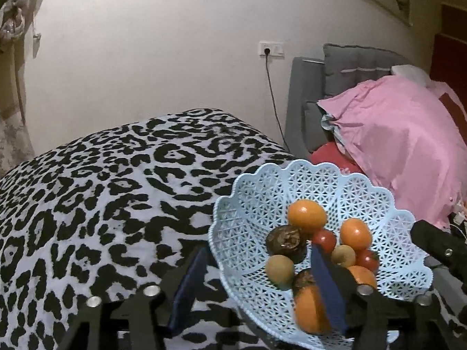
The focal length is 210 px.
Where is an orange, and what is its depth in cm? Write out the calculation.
Position in the image: (305, 214)
Endpoints: (289, 205), (324, 224)
Size in the image = sqrt((324 - 289)^2 + (224 - 205)^2) = 40 px
Actual size: about 4.4 cm
Distance = focal length * actual size / size in the image = 210 * 4.4 / 40 = 23.1 cm
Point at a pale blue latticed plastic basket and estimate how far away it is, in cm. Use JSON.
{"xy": [255, 208], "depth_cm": 23.0}
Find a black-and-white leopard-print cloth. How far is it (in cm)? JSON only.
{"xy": [102, 213], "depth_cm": 22.4}
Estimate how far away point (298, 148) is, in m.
1.408
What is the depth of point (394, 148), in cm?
81.4
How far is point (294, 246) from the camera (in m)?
0.197
